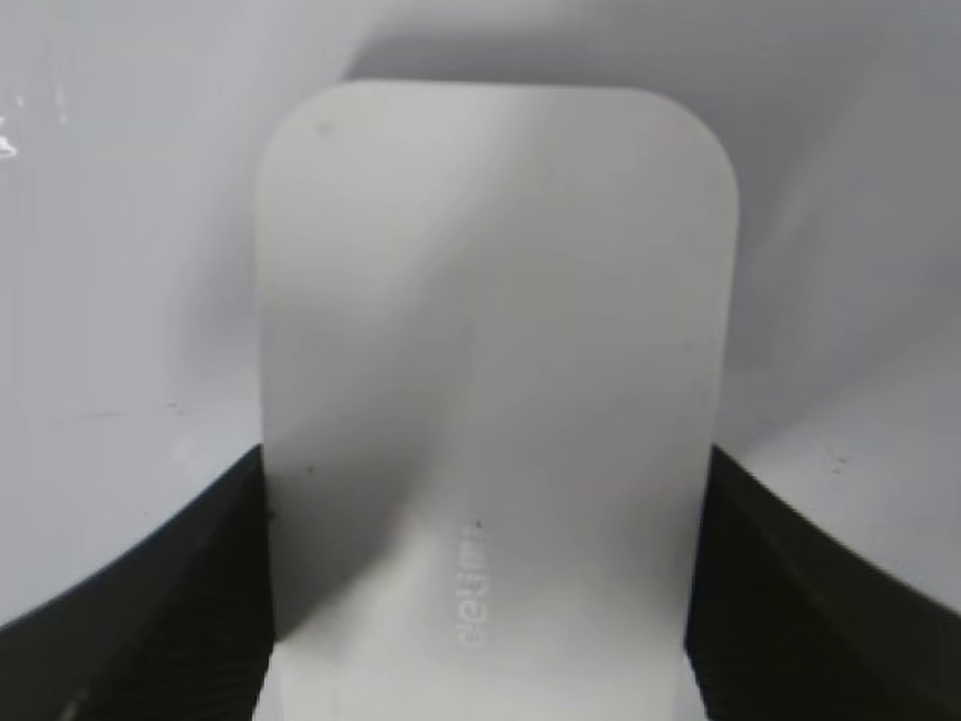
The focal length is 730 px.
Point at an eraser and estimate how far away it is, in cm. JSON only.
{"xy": [488, 391], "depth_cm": 9.9}
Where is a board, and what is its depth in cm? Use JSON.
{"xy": [122, 271], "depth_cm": 12.9}
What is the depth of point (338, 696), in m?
0.11
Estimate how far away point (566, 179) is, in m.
0.09
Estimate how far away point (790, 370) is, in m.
0.13
